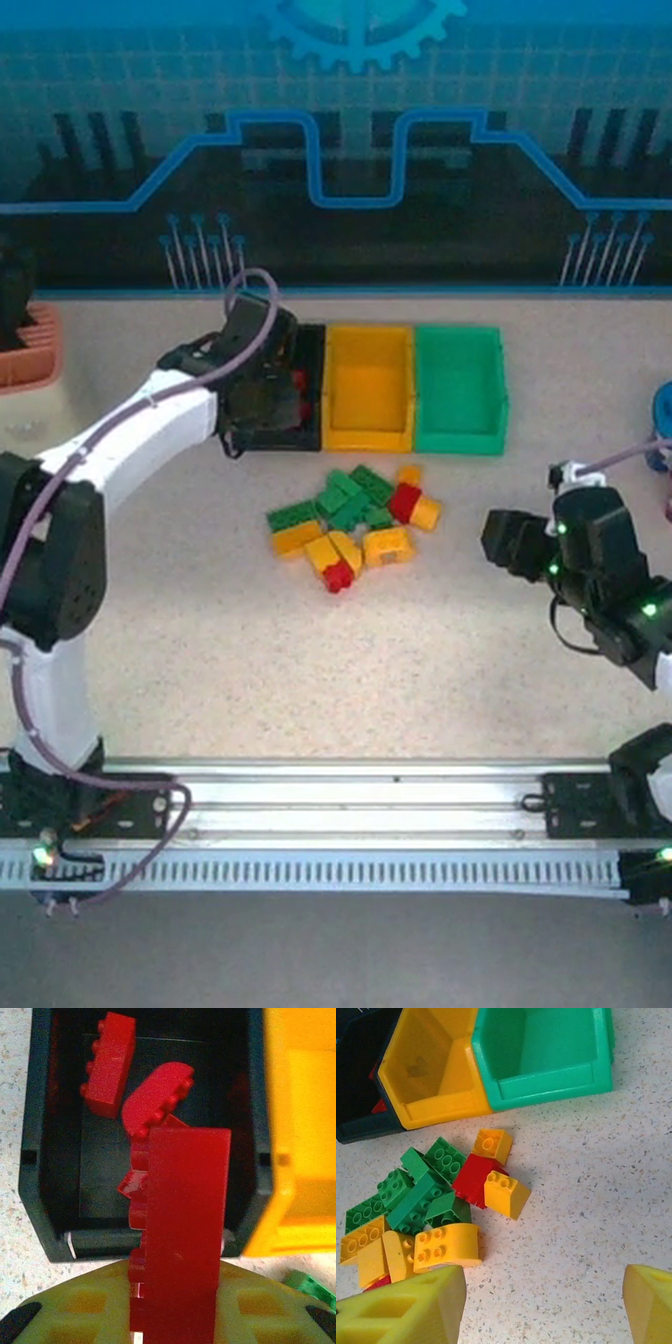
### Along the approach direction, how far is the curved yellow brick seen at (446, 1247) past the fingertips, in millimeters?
Still 111 mm.

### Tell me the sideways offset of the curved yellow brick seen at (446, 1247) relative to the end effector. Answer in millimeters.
That's 79 mm to the left.

